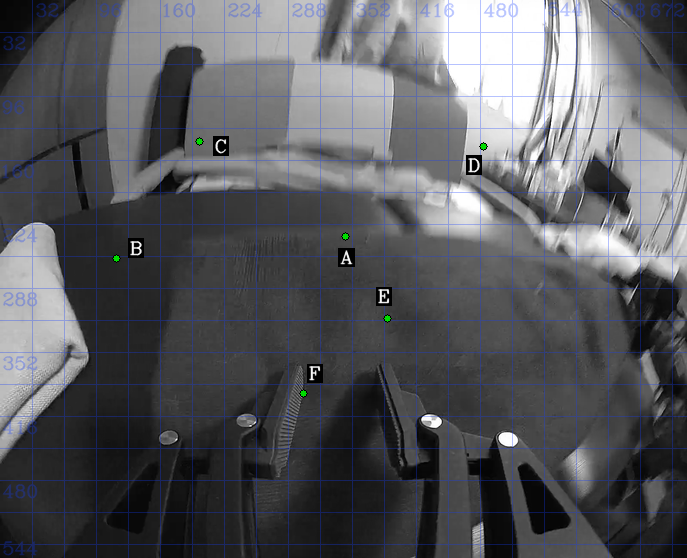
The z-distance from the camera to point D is 46.6 in.
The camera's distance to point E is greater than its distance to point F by 1.6 in.
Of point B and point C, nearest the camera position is point B.
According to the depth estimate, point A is 8.8 in from the camera.
